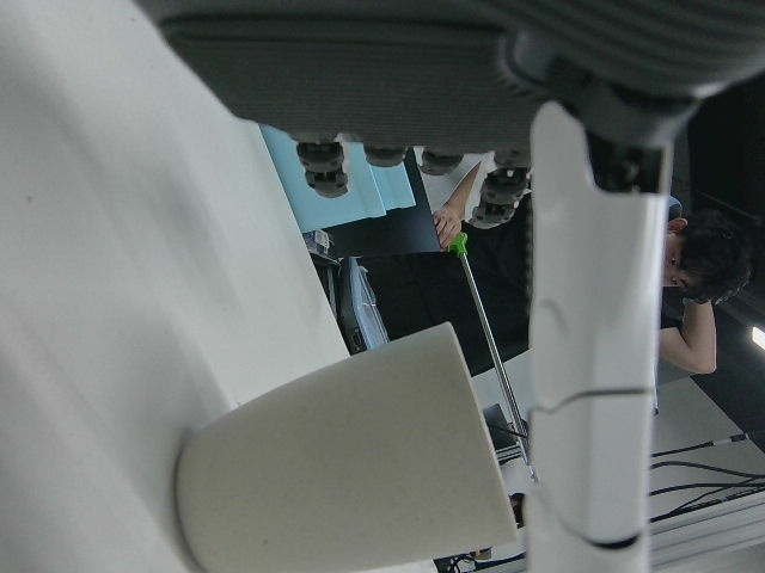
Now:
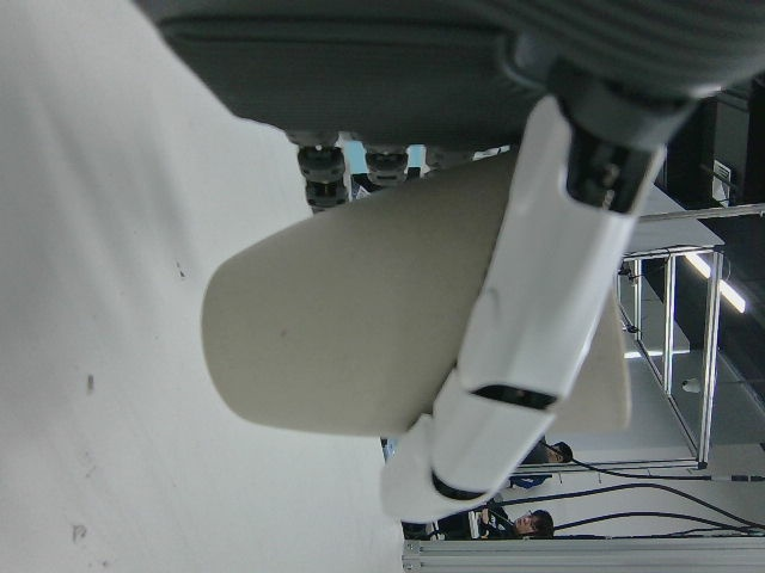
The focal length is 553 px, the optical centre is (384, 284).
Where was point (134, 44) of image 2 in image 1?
[144, 164]
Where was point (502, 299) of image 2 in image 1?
moved
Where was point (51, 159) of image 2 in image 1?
[116, 344]
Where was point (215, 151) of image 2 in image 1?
[230, 253]
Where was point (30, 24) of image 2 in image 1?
[56, 183]
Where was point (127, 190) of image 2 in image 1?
[182, 342]
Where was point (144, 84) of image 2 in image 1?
[163, 207]
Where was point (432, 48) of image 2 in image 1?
on the gripper
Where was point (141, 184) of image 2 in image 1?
[190, 327]
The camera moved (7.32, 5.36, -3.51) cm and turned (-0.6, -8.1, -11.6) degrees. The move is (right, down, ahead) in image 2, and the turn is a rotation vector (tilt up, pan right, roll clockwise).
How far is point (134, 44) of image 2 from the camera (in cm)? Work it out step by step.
In image 1: (144, 164)
Lens distortion: small
Without the rotation = (144, 164) rotated by (0.6, 8.1, 11.6) degrees = (259, 127)
Disparity in x = 259 - 134 = 125 px
Pixels from centre = 259 - 384 = -125 px
Depth = (focal length * move right - pixels from centre * move ahead) / disparity = (553 * 7.32 - (-125) * (-3.51)) / 125 = (4047.96 - 438.75) / 125 = 3609.21 / 125 = 28.9 cm
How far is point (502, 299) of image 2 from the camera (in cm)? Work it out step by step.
In image 1: it moved, so can't triangulate
Estimated depth ≈ 8.4 cm
